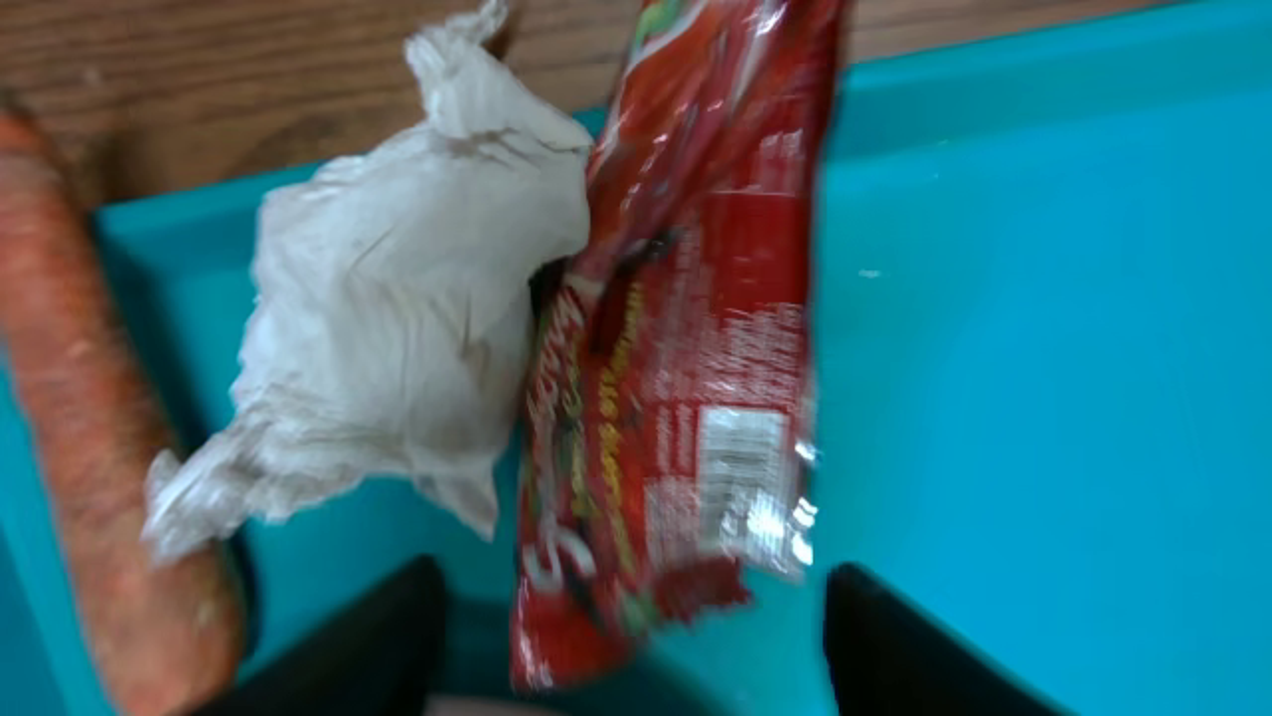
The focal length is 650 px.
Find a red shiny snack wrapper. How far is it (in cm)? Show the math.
Location: (668, 404)
Edge pixels: (542, 334), (810, 352)
Apparent size = √((810 - 542)² + (352 - 334)²) = 269 px
Actual size ≈ 4.6 cm
Depth = focal length · actual size / apparent size = 650 · 4.6 / 269 = 11.1 cm
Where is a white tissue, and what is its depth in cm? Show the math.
Location: (404, 245)
Edge pixels: (255, 257), (529, 344)
Apparent size = √((529 - 255)² + (344 - 257)²) = 287 px
Actual size ≈ 4.4 cm
Depth = focal length · actual size / apparent size = 650 · 4.4 / 287 = 10.0 cm
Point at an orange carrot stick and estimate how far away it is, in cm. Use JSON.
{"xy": [161, 615], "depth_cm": 12.8}
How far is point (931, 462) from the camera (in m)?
0.142
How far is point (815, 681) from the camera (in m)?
0.151
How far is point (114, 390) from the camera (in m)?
0.121
